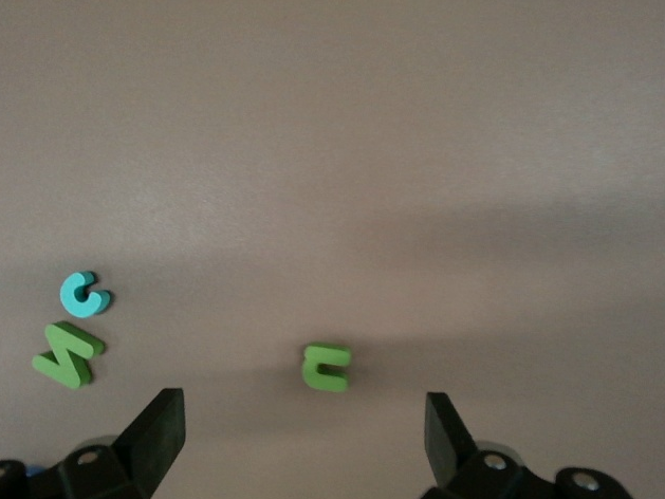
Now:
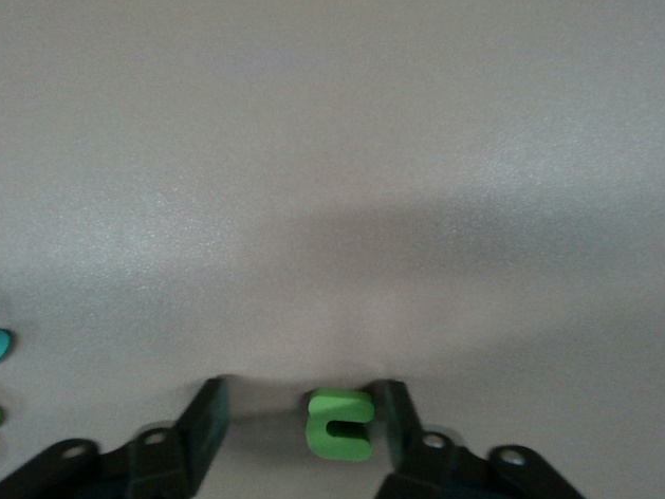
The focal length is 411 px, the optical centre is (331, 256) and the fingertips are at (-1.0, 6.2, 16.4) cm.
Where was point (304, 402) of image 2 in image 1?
[302, 349]
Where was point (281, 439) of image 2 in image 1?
[285, 372]
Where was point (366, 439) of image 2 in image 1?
[343, 377]
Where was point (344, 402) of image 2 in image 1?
[330, 351]
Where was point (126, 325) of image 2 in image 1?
[185, 292]
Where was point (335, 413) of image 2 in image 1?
[323, 359]
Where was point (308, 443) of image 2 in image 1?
[303, 377]
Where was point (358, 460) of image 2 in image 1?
[337, 391]
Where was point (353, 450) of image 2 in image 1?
[334, 384]
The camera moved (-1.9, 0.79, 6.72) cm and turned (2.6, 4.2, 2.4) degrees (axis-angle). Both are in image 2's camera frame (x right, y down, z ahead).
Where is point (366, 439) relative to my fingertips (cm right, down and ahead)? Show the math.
In image 1: (343, 377)
Lens distortion: small
Corrected for the turn = (343, 377) rotated by (-2.6, -4.2, -2.4) degrees = (318, 398)
Disparity in x = 318 - 366 = -48 px
Pixels from centre = 318 - 331 = -13 px
Depth = (focal length · move right - pixels from centre · move ahead) / disparity = (411 · (-1.9) - (-13) · 6.72) / (-48) = (-780.9 - (-87.36)) / (-48) = -693.54 / (-48) = 14.4 cm
Right of the camera = (x - centre x) · depth / focal length = (366 - 331) · 14.4 / 411 = 1.2 cm
Down from the camera = (y - centre y) · depth / focal length = (439 - 256) · 14.4 / 411 = 6.4 cm
From the fingertips = (right, down, depth) - fingertips = (1.2, 6.4, 14.4) - (-1.0, 6.2, 16.4) = (2.2, 0.2, -2.0) cm
Between the fingers? maybe
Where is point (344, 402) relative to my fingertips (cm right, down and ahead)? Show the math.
In image 1: (330, 351)
Lens distortion: small
Corrected for the turn = (330, 351) rotated by (-2.6, -4.2, -2.4) degrees = (304, 372)
Disparity in x = 304 - 344 = -40 px
Pixels from centre = 304 - 331 = -27 px
Depth = (focal length · move right - pixels from centre · move ahead) / disparity = (411 · (-1.9) - (-27) · 6.72) / (-40) = (-780.9 - (-181.44)) / (-40) = -599.46 / (-40) = 15.0 cm
Right of the camera = (x - centre x) · depth / focal length = (344 - 331) · 15.0 / 411 = 0.5 cm
Down from the camera = (y - centre y) · depth / focal length = (402 - 256) · 15.0 / 411 = 5.3 cm
From the fingertips = (right, down, depth) - fingertips = (0.5, 5.3, 15.0) - (-1.0, 6.2, 16.4) = (1.5, -0.9, -1.4) cm
Between the fingers? yes
